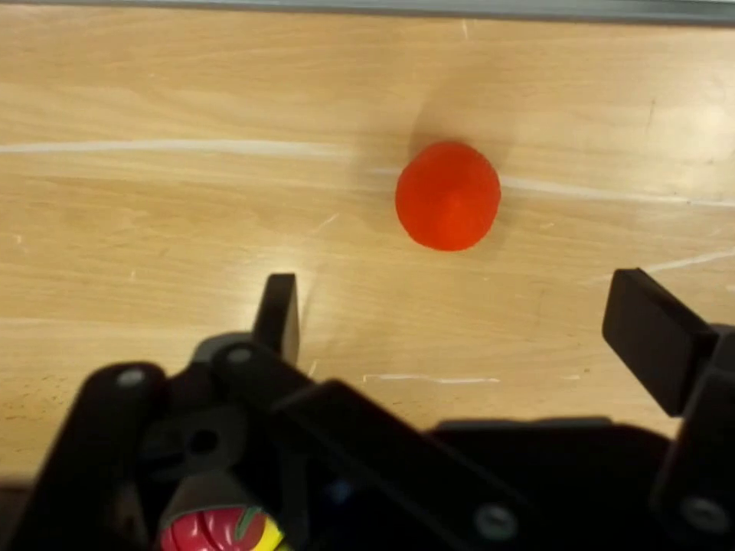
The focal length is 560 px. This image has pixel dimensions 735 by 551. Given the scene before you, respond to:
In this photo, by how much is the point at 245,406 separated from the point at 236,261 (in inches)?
7.69

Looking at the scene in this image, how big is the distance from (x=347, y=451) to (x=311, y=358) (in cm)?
23.6

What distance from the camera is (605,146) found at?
0.802 feet

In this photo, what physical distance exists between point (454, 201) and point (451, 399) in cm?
14.1

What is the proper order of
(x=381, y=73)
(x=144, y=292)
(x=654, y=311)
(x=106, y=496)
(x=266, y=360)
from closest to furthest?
(x=106, y=496) → (x=266, y=360) → (x=654, y=311) → (x=381, y=73) → (x=144, y=292)

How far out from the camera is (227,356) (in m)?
0.110

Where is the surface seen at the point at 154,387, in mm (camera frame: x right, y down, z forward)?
(-38, 20, 101)

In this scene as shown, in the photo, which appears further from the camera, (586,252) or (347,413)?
(586,252)

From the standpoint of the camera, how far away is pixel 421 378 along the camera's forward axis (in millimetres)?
316

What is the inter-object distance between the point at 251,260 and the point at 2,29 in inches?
5.67

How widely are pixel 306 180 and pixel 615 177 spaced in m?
0.140

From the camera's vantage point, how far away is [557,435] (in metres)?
0.092

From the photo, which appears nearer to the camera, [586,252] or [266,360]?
[266,360]

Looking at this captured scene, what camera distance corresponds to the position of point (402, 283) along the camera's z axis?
0.938ft

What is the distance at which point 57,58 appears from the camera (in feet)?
0.799

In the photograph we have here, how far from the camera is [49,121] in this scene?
0.259 meters

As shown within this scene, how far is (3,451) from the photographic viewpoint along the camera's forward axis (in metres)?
0.377

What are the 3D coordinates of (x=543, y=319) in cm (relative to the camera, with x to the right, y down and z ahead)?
(9.2, 2.3, 29.1)

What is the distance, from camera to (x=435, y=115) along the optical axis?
0.243 meters

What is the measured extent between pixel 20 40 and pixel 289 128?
11.9 centimetres

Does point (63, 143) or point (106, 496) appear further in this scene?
point (63, 143)

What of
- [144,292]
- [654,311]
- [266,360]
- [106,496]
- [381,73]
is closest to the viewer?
[106,496]

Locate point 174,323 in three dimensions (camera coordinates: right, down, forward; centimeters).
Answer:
(-10.6, 2.6, 31.0)
